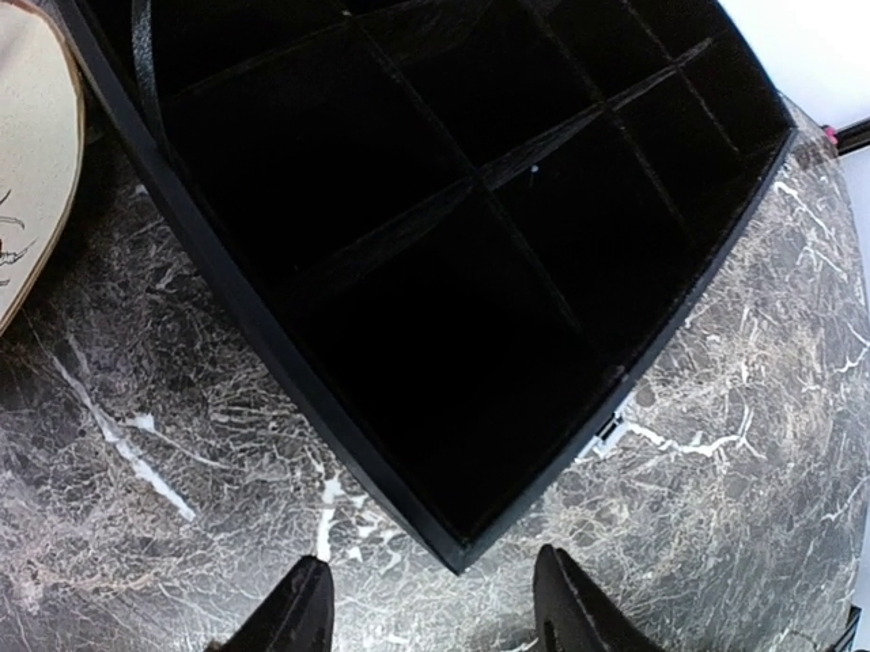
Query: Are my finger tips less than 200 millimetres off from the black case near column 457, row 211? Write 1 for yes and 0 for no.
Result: 1
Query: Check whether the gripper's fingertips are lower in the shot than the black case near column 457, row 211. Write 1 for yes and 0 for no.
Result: 1
